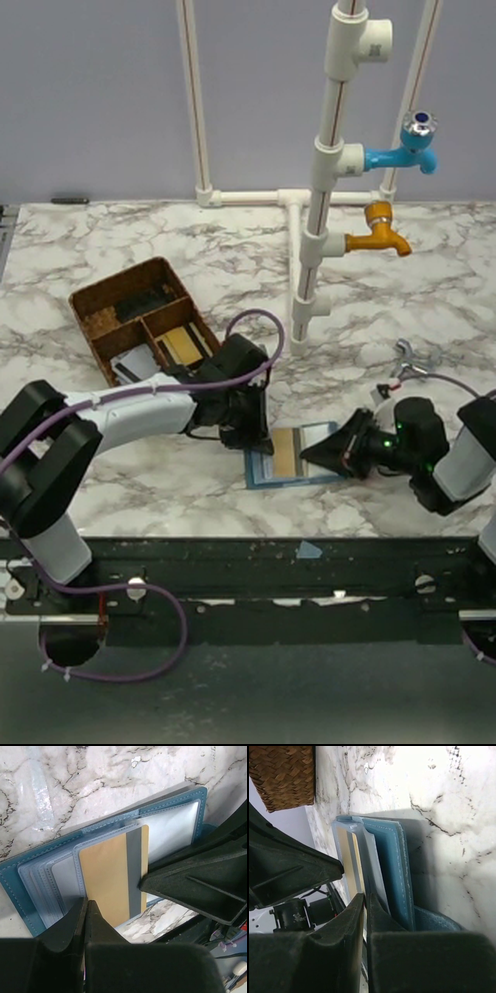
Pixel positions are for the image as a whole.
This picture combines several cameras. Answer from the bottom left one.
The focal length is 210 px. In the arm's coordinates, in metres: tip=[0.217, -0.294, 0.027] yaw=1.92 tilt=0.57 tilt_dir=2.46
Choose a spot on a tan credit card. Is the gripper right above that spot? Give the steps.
Tan credit card: at (106, 876)
Going straight down, the gripper lands at: (74, 891)
Error right in the picture: about 0.019 m
Error up in the picture: about 0.015 m
Picture right, in the arm's axes = (cos(yaw), sin(yaw)) = (cos(1.92), sin(1.92)) = (-0.342, 0.940)
Picture up, in the arm's axes = (-sin(yaw), cos(yaw)) = (-0.940, -0.342)
Move = error right * picture right + error up * picture up = 0.019 * (-0.342, 0.940) + 0.015 * (-0.940, -0.342) = (-0.021, 0.013) m
New position = tip + move = (0.217, -0.294) + (-0.021, 0.013) = (0.196, -0.281) m
Length of the move = sqrt((-0.021)^2 + 0.013^2) = 0.025 m
Lined up (within 0.02 m)? 0.025 >= 0.02, so no
